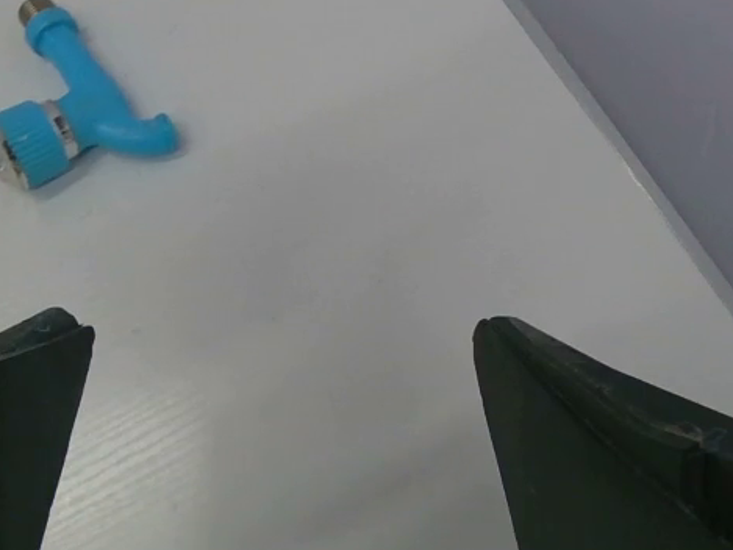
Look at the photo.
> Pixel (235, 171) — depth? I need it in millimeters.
339 mm.
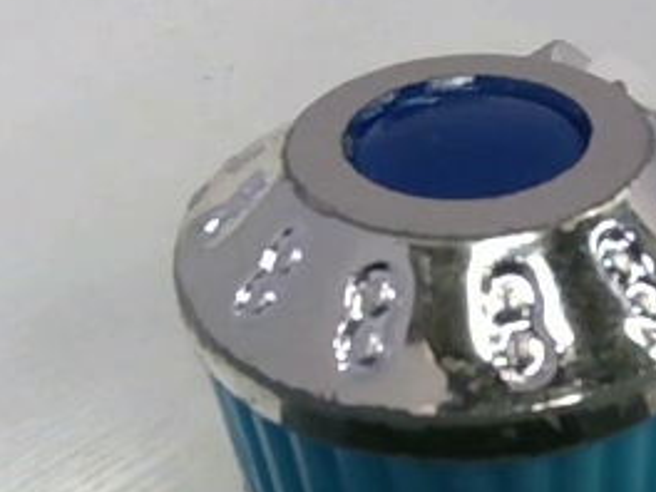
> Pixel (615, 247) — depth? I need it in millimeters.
70 mm.
